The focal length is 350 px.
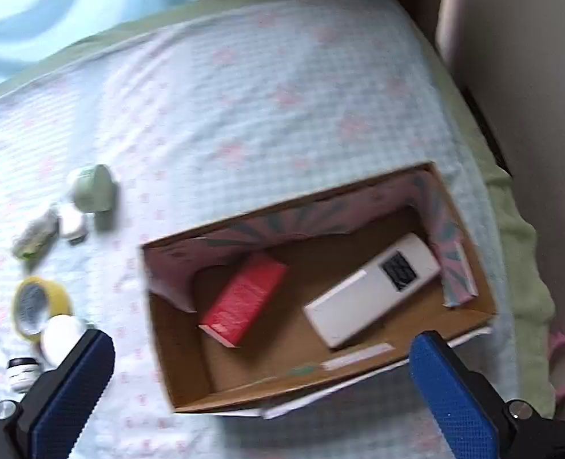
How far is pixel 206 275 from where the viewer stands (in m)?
0.424

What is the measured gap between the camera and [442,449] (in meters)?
0.319

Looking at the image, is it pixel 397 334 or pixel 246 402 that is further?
pixel 397 334

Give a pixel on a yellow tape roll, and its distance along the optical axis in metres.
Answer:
[38, 304], 0.442 metres

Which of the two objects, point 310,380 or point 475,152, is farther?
point 475,152

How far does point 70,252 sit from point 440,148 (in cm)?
57.0

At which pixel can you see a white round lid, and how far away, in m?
(60, 339), 0.370 m

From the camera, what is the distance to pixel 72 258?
1.523 feet

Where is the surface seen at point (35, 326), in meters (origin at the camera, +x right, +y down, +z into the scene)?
(-0.379, 0.151, 0.427)

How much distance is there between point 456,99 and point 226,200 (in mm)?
405

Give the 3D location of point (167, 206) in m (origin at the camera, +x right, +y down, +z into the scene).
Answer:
(-0.161, -0.033, 0.471)

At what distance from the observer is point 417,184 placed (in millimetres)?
368

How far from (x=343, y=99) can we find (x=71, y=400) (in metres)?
0.509

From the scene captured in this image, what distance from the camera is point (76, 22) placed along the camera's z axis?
0.774 m

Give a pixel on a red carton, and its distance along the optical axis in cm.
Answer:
[244,298], 37.3 cm

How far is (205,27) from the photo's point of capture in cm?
57.8

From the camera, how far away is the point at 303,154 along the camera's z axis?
47.1 cm

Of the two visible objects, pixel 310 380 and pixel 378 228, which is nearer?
pixel 310 380

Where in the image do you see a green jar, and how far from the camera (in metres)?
[94, 187], 0.433 metres

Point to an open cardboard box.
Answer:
(196,396)

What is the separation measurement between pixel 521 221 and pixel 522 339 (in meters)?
0.165

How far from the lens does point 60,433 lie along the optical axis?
64mm

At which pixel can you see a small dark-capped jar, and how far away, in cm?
[23, 371], 36.3 cm
